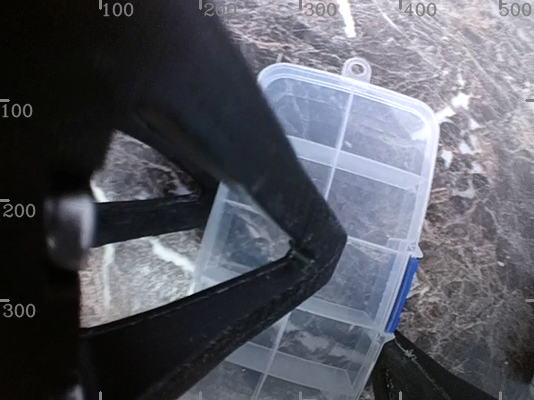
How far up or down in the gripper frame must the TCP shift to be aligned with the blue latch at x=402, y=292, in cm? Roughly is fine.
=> In the eye-in-hand camera, the up/down gap between the gripper's aim and the blue latch at x=402, y=292 is 3 centimetres up.
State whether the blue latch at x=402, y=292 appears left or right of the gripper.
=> The blue latch at x=402, y=292 lies to the gripper's right.
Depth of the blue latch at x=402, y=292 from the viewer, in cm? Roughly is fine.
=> In camera coordinates, the blue latch at x=402, y=292 has a depth of 8 centimetres.
